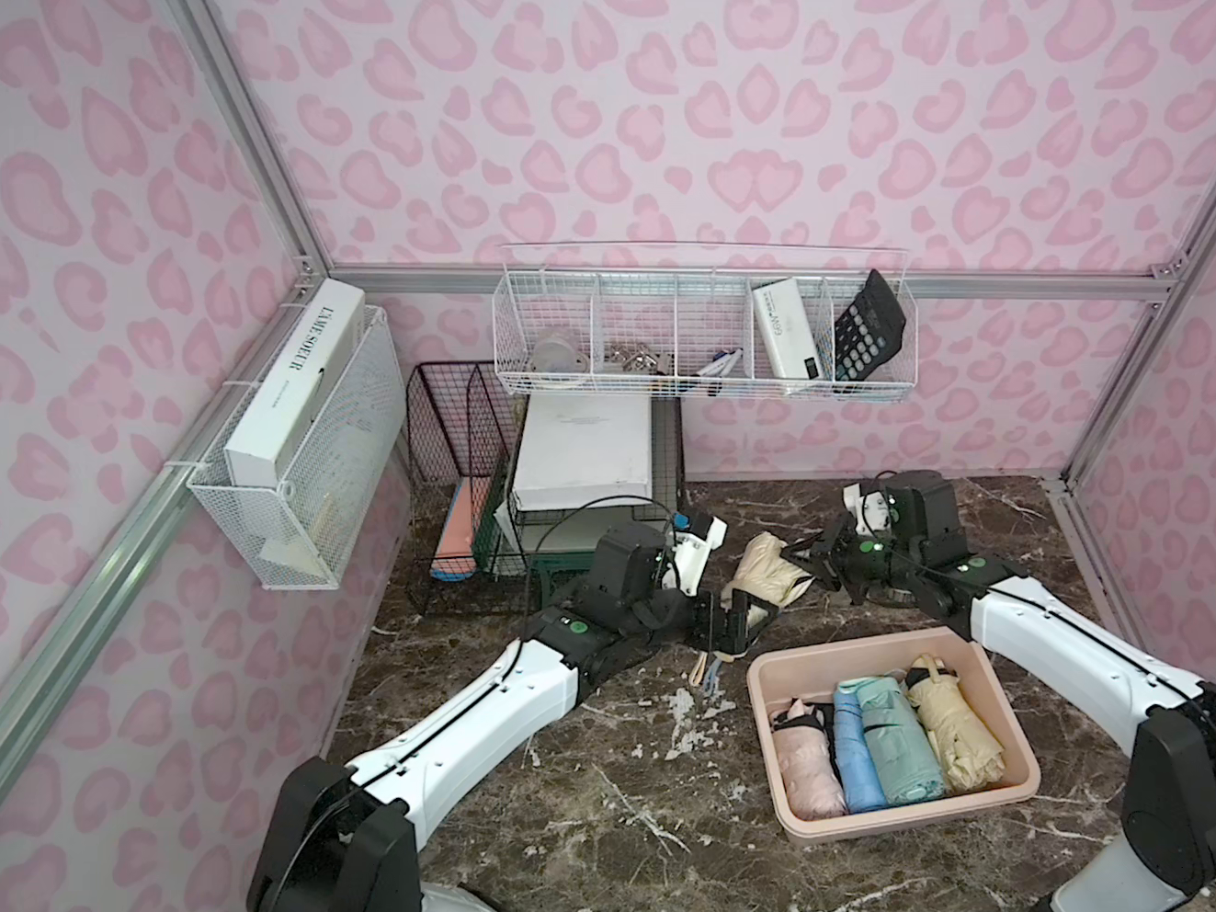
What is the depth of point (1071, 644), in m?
0.54
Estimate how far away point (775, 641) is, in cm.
102.3
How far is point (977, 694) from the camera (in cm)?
85.5
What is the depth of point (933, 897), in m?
0.80
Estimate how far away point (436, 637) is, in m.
1.03
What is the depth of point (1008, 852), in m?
0.83
